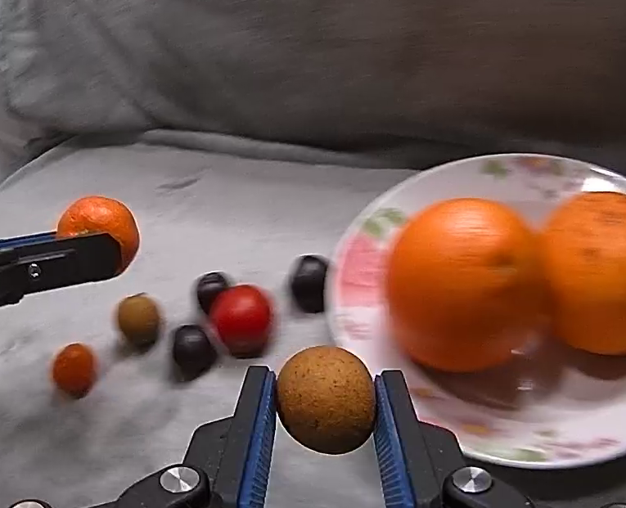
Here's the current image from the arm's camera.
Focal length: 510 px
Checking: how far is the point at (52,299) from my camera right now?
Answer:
~308 millimeters
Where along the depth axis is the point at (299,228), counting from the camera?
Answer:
~305 millimeters
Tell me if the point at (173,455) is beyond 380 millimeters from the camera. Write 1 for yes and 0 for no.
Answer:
0
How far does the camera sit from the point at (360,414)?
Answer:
~108 millimeters
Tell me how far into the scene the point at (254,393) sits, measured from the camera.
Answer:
~106 millimeters
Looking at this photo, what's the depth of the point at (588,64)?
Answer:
~226 millimeters
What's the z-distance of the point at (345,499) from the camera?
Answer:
~177 millimeters
